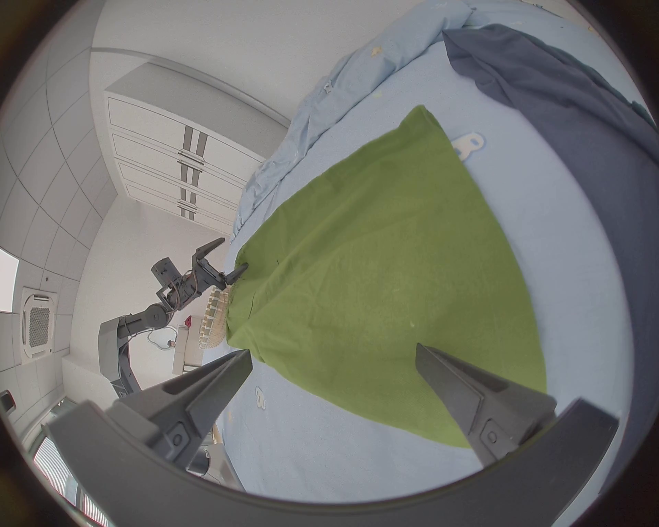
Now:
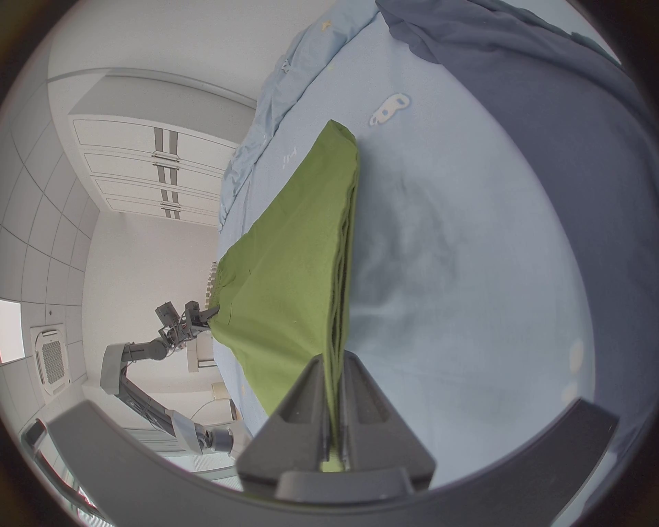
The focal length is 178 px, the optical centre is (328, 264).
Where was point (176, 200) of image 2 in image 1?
[194, 202]
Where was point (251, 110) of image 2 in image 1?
[283, 128]
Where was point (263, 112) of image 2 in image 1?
[298, 128]
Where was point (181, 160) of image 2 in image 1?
[206, 163]
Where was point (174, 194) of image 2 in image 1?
[193, 195]
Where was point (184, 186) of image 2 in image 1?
[204, 189]
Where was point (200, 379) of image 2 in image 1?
hidden
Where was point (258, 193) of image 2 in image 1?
hidden
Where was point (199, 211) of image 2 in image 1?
[214, 216]
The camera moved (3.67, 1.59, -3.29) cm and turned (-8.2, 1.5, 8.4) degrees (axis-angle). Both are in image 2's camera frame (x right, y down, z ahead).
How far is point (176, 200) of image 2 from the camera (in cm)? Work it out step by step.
In image 1: (194, 202)
Lens distortion: too large to triangulate
Depth ≈ 151.4 cm
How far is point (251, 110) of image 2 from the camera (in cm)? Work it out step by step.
In image 1: (283, 128)
Lens distortion: too large to triangulate
Depth ≈ 112.2 cm
